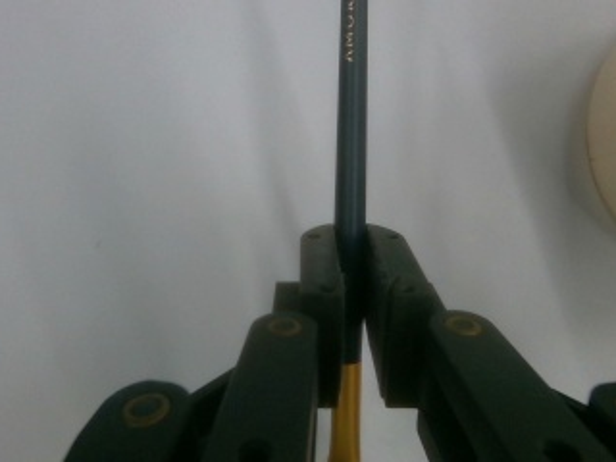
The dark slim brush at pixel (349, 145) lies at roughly 8.5 cm from the camera.
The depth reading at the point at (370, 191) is 15.7 cm.
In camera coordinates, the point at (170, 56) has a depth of 15.4 cm.
